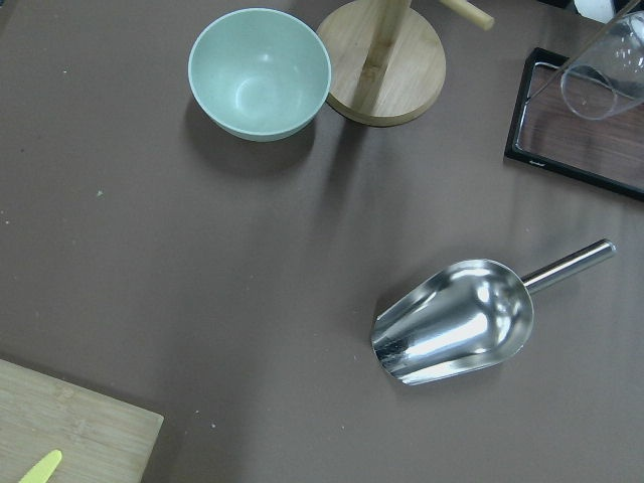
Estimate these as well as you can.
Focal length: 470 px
depth to the spot at pixel (x=553, y=306):
466 mm
depth to the spot at pixel (x=380, y=101):
487 mm
depth to the spot at pixel (x=310, y=289):
449 mm
depth to the spot at pixel (x=185, y=169):
464 mm
